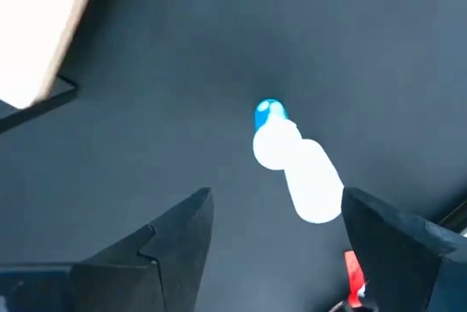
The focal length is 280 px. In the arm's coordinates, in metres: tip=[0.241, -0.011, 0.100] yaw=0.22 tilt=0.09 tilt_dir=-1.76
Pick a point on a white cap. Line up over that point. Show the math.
White cap: pixel (271, 121)
Spot straight below the gripper: (278, 138)
Error right in the image ~ -0.005 m
Error up in the image ~ 0.006 m
Image right, in the arm's axes = (cos(yaw), sin(yaw)) = (cos(0.22), sin(0.22)) = (0.976, 0.218)
Image up, in the arm's axes = (-sin(yaw), cos(yaw)) = (-0.218, 0.976)
Move = error right * image right + error up * image up = -0.005 * (0.976, 0.218) + 0.006 * (-0.218, 0.976) = (-0.006, 0.005) m
Goal = tip + move = (0.241, -0.011) + (-0.006, 0.005) = (0.235, -0.006) m
Length of the move = sqrt((-0.006)**2 + 0.005**2) = 0.008 m
Lined up before the move (within 0.02 m)? 0.008 < 0.02, so yes
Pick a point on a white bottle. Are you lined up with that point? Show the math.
White bottle: pixel (316, 187)
Spot straight below the gripper: (278, 138)
Error right in the image ~ 0.021 m
Error up in the image ~ -0.021 m
Image right, in the arm's axes = (cos(yaw), sin(yaw)) = (cos(0.22), sin(0.22)) = (0.976, 0.218)
Image up, in the arm's axes = (-sin(yaw), cos(yaw)) = (-0.218, 0.976)
Move = error right * image right + error up * image up = 0.021 * (0.976, 0.218) + (-0.021) * (-0.218, 0.976) = (0.025, -0.016) m
Goal = tip + move = (0.241, -0.011) + (0.025, -0.016) = (0.266, -0.027) m
Length of the move = sqrt(0.025**2 + (-0.016)**2) = 0.030 m
Lined up (within 0.02 m)? 0.030 >= 0.02, so no
